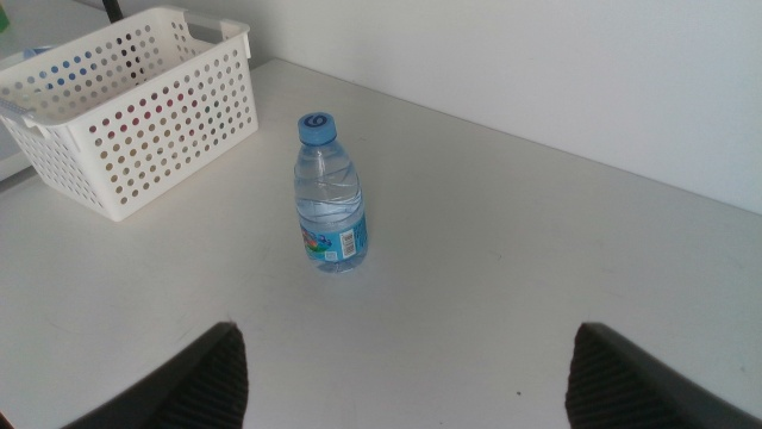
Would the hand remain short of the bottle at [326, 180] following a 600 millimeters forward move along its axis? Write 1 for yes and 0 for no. 0
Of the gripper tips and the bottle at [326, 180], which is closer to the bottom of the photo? The gripper tips are nearer the bottom of the photo than the bottle at [326, 180].
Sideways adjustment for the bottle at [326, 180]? It comes to 54 millimeters left.
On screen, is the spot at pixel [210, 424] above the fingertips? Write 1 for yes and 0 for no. 0.
